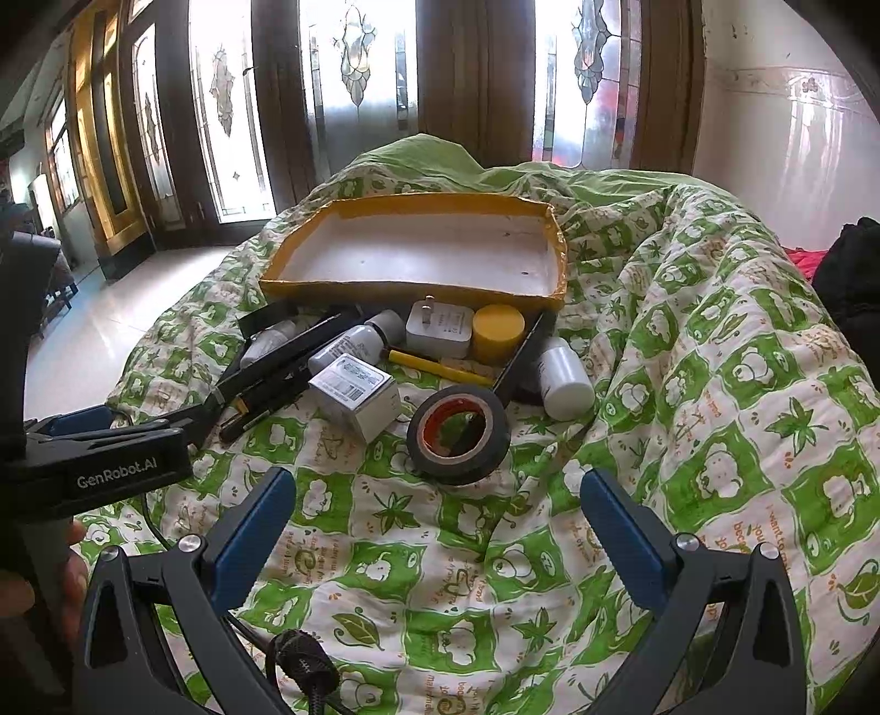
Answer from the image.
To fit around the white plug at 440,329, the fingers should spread two inches.
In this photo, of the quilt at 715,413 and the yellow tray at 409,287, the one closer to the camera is the quilt.
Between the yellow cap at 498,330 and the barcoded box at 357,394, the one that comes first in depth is the barcoded box.
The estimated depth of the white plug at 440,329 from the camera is ten inches.
